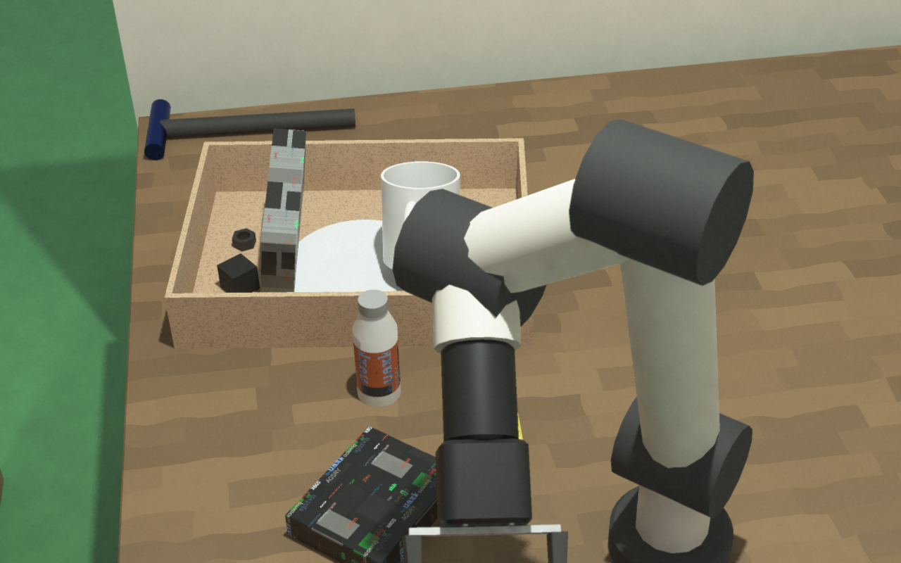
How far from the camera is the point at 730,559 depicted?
127.9 cm

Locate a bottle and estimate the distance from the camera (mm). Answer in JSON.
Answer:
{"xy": [376, 350], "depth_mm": 1390}

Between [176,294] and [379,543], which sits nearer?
[379,543]

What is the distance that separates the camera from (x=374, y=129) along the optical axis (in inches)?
72.88

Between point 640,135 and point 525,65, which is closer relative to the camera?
point 640,135

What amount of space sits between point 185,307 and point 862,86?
102.0 cm

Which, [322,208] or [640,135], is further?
[322,208]

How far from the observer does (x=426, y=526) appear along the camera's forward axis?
1304 mm

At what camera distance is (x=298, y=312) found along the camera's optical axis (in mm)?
1482

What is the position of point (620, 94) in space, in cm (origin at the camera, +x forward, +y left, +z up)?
(190.8, -23.9, 26.3)

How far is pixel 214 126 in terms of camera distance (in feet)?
5.996

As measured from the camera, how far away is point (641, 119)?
6.099 feet

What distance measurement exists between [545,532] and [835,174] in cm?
91.5

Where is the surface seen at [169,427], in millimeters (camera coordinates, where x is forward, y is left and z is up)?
(1423, 294, -153)

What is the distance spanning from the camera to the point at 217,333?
1502 millimetres

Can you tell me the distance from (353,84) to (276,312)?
576 mm

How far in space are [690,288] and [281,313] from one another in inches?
25.10

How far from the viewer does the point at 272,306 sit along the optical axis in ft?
4.845

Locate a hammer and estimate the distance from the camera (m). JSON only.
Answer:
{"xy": [234, 124], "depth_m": 1.829}
